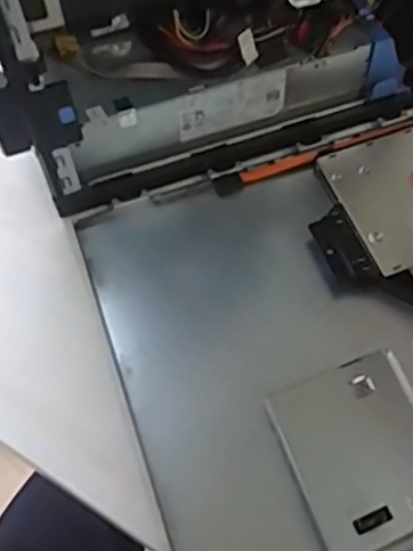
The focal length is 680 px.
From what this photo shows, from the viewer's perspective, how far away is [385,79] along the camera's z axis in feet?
1.575

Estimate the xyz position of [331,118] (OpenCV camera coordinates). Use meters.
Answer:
(0.093, -0.118, 0.492)

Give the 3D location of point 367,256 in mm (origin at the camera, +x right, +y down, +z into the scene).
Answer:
(105, -13, 437)

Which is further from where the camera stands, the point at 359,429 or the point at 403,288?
the point at 403,288

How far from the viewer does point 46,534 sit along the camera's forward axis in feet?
2.135

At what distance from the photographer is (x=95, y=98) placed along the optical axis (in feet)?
1.435

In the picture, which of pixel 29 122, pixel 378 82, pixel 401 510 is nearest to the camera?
pixel 401 510

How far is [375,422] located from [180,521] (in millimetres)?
116

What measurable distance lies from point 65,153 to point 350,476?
25.3 centimetres

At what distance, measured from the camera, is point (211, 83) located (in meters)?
0.442

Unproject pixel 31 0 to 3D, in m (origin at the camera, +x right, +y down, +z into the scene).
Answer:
(-0.091, -0.143, 0.349)

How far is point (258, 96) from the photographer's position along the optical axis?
1.512 ft

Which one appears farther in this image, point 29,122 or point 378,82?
point 378,82

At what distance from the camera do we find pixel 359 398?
1.295 feet

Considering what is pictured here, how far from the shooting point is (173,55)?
0.445m

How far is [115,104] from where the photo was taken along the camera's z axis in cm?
43.7

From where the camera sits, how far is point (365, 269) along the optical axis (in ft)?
1.432

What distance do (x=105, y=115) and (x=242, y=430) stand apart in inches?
8.25

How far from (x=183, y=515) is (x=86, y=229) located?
0.192 meters

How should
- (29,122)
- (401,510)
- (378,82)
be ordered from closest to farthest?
(401,510) → (29,122) → (378,82)

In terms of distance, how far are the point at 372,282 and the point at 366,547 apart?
0.154 meters

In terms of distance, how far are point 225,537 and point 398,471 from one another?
97mm

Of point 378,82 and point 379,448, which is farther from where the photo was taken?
point 378,82
